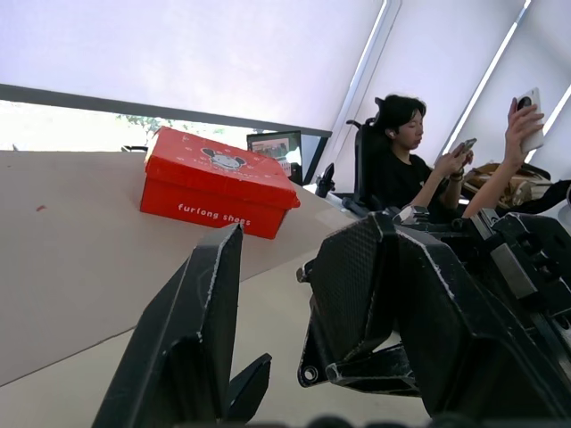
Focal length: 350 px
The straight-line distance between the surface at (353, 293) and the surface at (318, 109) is one hundred thirty-six centimetres.
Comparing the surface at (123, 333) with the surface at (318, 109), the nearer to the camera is the surface at (123, 333).
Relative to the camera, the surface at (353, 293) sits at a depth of nine centimetres.
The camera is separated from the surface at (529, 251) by twelve centimetres.
